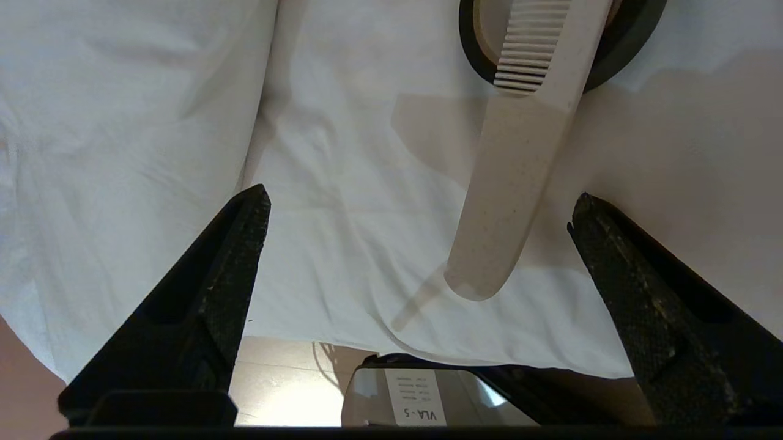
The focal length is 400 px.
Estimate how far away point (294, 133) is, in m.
0.221
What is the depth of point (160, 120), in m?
0.185
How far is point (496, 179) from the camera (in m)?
0.122
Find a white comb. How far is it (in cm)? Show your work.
Position in the image: (555, 26)
Edges: (482, 131), (556, 154)
Size in pixels = sqrt((556 - 482)^2 + (154 - 131)^2) = 77 px
True size: about 2.3 cm
Distance = focal length * true size / size in pixels = 400 * 2.3 / 77 = 11.9 cm
